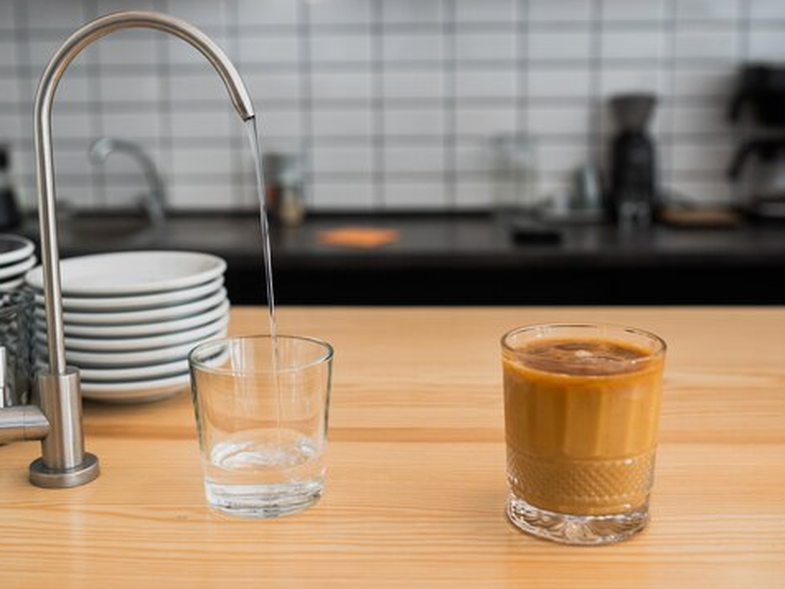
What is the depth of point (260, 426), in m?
0.957
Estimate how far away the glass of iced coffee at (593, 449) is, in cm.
90.3
